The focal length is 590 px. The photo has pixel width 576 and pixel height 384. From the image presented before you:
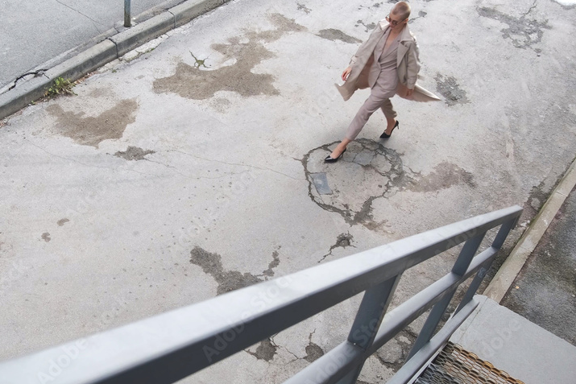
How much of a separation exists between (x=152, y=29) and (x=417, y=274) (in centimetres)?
482

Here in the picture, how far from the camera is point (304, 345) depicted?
4.76 metres

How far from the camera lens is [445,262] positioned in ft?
19.1

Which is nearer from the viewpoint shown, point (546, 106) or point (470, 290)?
point (470, 290)

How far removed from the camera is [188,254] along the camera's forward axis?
5350mm

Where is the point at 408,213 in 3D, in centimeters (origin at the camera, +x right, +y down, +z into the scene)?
(125, 23, 619)

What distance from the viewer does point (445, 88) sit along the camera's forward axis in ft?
26.4

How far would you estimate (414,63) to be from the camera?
6.12 meters

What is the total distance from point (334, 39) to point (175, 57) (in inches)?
91.1

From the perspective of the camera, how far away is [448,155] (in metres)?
7.00

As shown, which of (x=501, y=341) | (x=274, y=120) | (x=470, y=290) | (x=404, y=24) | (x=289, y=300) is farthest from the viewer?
(x=274, y=120)

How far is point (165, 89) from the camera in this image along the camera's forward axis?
7184 millimetres

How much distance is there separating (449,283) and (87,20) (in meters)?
6.76

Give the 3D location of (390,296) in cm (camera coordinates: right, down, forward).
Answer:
(26, 27, 152)

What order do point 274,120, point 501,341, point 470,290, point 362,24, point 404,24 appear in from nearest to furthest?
point 470,290, point 501,341, point 404,24, point 274,120, point 362,24

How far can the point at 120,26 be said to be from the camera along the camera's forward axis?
7.84m

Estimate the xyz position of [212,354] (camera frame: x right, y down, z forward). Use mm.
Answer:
(-109, 235, 852)

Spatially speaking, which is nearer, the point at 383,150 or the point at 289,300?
the point at 289,300

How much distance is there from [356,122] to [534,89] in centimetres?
323

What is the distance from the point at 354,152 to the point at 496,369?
3523mm

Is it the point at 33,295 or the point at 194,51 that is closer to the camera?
the point at 33,295

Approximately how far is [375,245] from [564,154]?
10.2ft

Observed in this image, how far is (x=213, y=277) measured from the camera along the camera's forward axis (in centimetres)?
520
